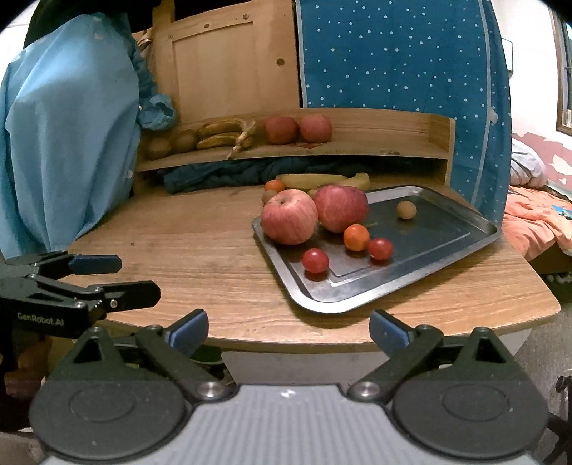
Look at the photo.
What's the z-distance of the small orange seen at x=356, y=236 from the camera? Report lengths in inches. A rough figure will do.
11 inches
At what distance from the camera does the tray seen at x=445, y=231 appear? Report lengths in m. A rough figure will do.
0.30 meters
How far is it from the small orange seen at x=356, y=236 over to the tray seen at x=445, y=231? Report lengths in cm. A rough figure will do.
14 centimeters
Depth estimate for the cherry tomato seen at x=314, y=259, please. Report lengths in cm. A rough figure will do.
25 centimeters
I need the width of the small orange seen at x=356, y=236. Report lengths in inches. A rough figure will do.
1 inch
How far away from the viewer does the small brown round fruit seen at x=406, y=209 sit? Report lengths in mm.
330 millimeters
